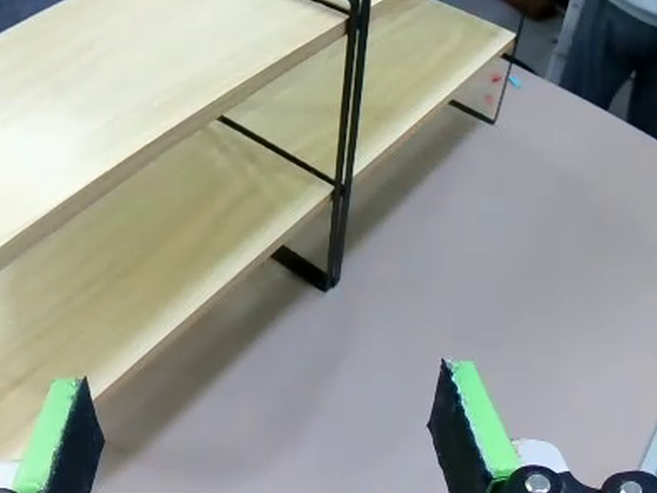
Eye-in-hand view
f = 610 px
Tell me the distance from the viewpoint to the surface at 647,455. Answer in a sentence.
I'd say 71.1 cm.

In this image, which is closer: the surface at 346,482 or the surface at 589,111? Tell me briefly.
Should be the surface at 346,482.

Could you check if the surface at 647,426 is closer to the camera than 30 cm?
Nope.

